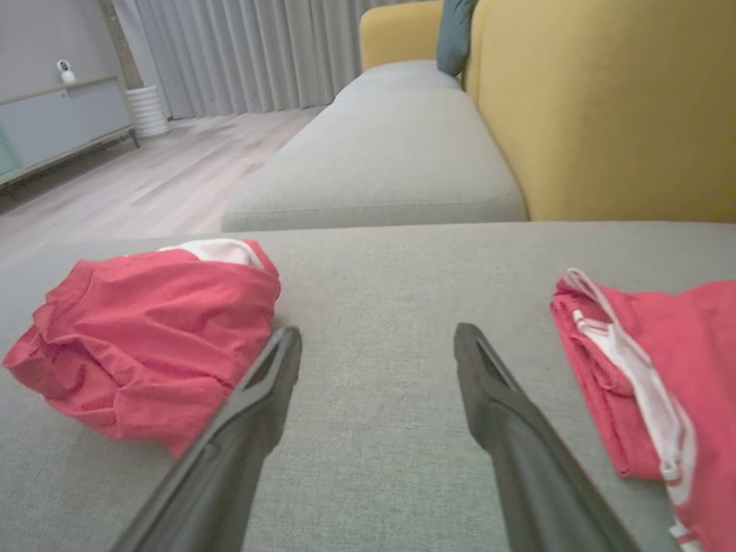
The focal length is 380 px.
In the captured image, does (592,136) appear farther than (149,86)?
No

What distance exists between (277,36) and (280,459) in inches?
157.02

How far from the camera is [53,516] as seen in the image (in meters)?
0.21

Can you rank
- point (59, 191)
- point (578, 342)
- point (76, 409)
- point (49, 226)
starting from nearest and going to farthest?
point (76, 409) < point (578, 342) < point (49, 226) < point (59, 191)

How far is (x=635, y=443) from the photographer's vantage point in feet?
0.63

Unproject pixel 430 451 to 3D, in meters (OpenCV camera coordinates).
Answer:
(0.036, 0.102, 0.213)

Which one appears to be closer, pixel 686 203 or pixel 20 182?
pixel 686 203

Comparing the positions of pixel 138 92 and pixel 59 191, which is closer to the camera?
pixel 59 191

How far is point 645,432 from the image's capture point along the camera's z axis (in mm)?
197

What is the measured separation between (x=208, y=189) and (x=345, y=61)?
7.400ft

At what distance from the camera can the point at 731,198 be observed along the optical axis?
51.1 cm

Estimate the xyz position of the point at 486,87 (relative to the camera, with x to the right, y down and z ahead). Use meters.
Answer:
(0.361, -0.571, 1.194)

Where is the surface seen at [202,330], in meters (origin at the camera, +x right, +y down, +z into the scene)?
(-0.112, 0.037, 0.256)

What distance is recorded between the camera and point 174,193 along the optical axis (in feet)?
6.31

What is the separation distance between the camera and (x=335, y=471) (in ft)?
0.69

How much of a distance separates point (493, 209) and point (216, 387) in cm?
53.6

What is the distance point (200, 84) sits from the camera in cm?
376.0

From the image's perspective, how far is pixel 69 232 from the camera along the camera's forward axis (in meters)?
1.65

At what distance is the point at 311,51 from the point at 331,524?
3.95m

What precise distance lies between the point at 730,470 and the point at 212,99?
440.2 centimetres

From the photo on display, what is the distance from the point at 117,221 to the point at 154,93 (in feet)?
6.63

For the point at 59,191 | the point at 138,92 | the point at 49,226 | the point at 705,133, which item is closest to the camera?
the point at 705,133

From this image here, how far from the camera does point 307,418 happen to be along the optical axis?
0.789ft
